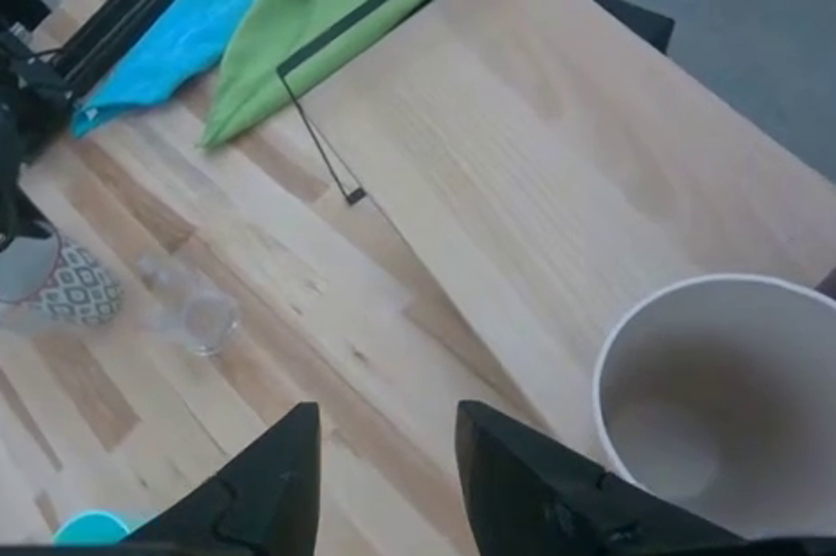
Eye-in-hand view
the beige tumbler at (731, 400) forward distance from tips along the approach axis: 0.117 m.
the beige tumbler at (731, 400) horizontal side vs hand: Right.
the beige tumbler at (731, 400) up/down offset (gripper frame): 0.058 m down.
